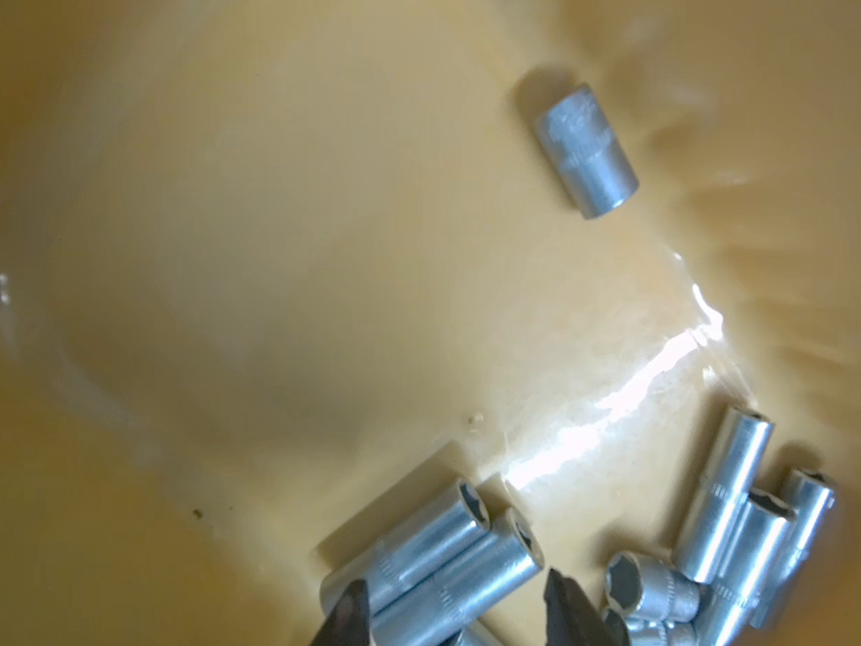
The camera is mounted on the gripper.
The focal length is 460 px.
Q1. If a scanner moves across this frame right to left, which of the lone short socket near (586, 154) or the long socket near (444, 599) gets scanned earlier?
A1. The lone short socket.

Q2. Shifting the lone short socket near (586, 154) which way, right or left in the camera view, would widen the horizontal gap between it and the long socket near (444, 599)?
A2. Right.

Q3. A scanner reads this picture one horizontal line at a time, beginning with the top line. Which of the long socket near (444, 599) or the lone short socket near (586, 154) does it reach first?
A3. The lone short socket.

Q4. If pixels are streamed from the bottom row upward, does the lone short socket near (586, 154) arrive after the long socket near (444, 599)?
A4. Yes.

